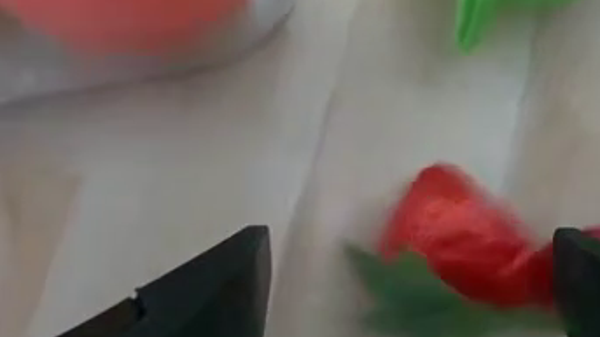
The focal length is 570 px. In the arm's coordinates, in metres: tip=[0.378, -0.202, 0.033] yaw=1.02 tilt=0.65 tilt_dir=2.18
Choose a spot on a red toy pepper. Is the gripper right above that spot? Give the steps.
Red toy pepper: at (471, 243)
Where the gripper would land: (386, 255)
Gap right in the image ≈ 0.015 m
Gap up in the image ≈ 0.002 m
Image right, in the arm's axes = (cos(yaw), sin(yaw)) = (cos(1.02), sin(1.02)) = (0.523, 0.852)
Image up, in the arm's axes = (-sin(yaw), cos(yaw)) = (-0.852, 0.523)
Move = gap right * image right + gap up * image up = 0.015 * (0.523, 0.852) + 0.002 * (-0.852, 0.523) = (0.006, 0.014) m
Target = tip + move = (0.378, -0.202) + (0.006, 0.014) = (0.384, -0.188) m
Distance to move = sqrt(0.006^2 + 0.014^2) = 0.015 m
Lined up (within 0.02 m)? 0.015 < 0.02, so yes
